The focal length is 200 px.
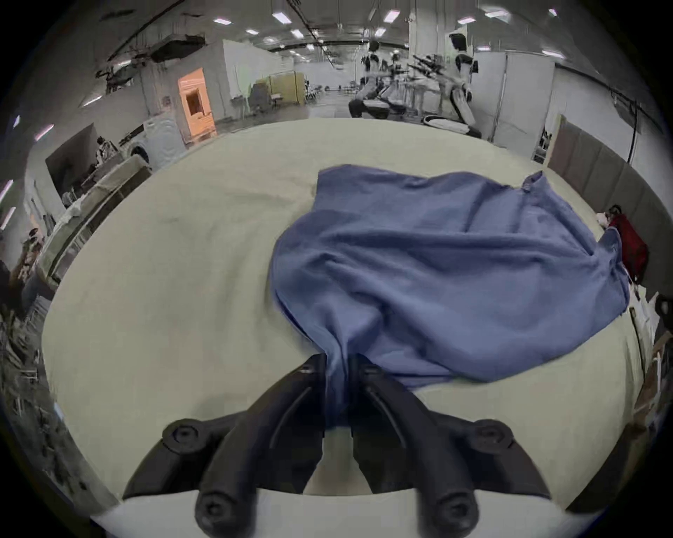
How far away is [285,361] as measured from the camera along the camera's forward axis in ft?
0.39

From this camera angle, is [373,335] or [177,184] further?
[177,184]

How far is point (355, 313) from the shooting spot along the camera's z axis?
0.15 m

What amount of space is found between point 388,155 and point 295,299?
1.118ft

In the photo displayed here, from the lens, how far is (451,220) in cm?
20.0

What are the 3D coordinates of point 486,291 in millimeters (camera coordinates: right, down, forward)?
(155, 23, 169)

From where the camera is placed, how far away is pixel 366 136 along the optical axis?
0.46m

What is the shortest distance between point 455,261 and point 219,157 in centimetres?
60.1

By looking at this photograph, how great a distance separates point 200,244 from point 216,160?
0.38m

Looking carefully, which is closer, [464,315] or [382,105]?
[464,315]

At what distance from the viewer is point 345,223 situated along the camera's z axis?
0.20 m

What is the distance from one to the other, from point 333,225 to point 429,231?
105 mm

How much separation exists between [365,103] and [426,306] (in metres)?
3.69

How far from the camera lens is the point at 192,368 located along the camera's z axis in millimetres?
111

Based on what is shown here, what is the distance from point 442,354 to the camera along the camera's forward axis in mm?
135

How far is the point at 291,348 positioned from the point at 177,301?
12.5 cm

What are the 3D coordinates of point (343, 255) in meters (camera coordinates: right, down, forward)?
(0.006, -0.014, 0.191)

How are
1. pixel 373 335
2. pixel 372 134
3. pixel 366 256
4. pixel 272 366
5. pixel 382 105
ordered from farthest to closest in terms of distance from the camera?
pixel 382 105
pixel 372 134
pixel 366 256
pixel 373 335
pixel 272 366

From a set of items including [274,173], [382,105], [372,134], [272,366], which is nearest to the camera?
[272,366]

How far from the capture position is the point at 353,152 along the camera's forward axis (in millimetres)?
358

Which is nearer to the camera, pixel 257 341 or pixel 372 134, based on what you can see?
pixel 257 341

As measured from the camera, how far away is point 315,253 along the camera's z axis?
0.615ft

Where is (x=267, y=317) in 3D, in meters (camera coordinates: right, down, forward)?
(-0.051, 0.035, 0.139)
